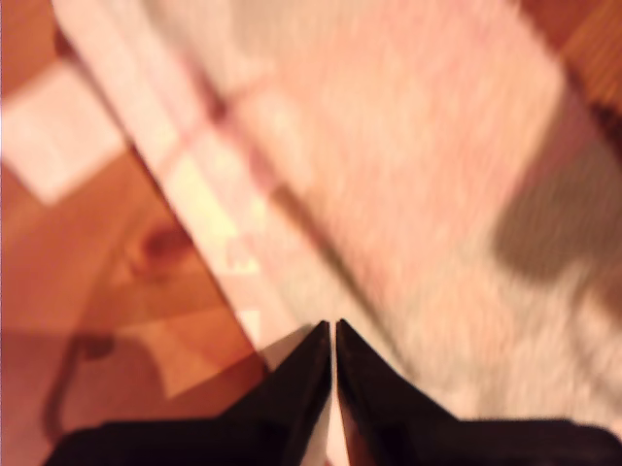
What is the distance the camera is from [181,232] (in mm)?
138

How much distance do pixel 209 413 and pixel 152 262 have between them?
0.165 feet

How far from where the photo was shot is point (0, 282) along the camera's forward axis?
12.5 cm

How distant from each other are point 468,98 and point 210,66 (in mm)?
94

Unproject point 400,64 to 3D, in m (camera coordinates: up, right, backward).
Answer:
(0.064, 0.029, -0.160)

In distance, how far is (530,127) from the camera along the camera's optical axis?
0.566ft

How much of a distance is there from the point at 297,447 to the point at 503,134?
0.460 feet

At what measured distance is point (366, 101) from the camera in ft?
0.51

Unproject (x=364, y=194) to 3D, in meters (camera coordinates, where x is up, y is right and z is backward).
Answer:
(0.017, 0.015, -0.154)

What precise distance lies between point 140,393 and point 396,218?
0.328ft

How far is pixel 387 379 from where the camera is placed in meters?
0.09

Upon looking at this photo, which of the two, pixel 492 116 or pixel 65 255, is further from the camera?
pixel 492 116

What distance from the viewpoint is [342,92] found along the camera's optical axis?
0.504ft

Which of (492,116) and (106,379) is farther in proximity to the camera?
(492,116)

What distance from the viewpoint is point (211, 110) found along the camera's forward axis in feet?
0.47

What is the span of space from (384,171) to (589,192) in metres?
0.09

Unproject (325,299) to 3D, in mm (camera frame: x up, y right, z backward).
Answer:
(-20, 1, -148)

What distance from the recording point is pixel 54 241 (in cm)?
12.9

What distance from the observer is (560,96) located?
0.18 m

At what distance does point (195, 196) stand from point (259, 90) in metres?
0.04

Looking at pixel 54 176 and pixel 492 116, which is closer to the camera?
pixel 54 176
